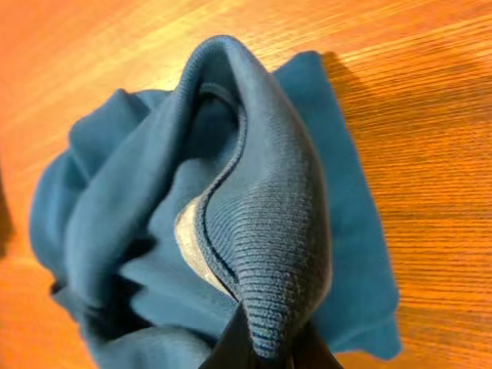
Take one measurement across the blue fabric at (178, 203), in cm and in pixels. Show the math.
Actual size: about 20.2 cm
Opposite edges: (33, 210), (369, 194)
Apparent size = sqrt((369 - 33)^2 + (210 - 194)^2) = 336 px
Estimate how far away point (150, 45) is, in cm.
28.1
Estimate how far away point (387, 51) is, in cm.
18.4
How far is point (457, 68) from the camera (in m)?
0.167
